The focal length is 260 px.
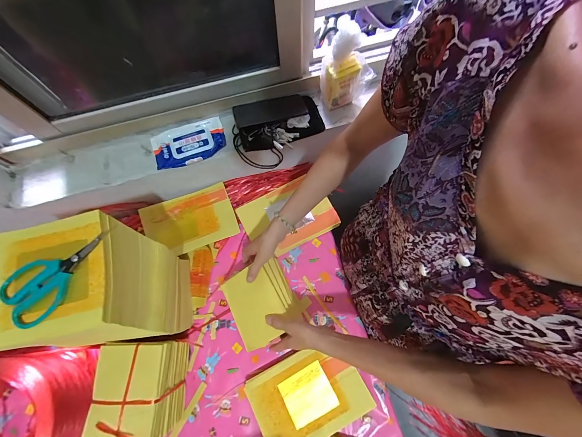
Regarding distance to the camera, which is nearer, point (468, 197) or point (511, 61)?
point (511, 61)

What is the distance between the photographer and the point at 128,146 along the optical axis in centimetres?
63.8

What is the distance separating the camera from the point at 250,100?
61.2cm

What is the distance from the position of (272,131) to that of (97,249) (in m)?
0.40

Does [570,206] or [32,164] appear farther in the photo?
[32,164]

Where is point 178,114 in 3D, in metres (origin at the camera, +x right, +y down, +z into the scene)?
(-0.259, -0.241, 0.600)

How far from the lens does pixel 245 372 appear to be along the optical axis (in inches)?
23.18

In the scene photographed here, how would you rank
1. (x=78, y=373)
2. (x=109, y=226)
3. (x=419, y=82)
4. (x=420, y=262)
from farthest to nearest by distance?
(x=78, y=373) → (x=109, y=226) → (x=420, y=262) → (x=419, y=82)

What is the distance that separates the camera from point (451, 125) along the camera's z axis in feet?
0.72

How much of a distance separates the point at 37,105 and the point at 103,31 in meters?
0.42

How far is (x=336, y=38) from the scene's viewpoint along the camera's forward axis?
0.49 m

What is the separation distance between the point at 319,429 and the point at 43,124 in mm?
852

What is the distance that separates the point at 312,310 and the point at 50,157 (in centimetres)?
72.8

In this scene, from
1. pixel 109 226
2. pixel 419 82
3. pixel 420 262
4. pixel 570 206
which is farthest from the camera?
pixel 109 226

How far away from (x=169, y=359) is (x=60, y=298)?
23.2cm

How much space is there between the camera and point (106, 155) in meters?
0.63

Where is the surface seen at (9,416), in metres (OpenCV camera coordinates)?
(-0.616, 0.435, 0.571)

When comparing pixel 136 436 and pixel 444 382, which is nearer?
pixel 444 382

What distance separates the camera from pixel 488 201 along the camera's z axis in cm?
20.3

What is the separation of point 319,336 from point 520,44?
43.9 cm

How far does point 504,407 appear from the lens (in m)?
0.28

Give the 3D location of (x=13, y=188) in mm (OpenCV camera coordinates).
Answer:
(-659, -70, 617)

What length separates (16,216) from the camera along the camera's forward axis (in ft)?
1.99
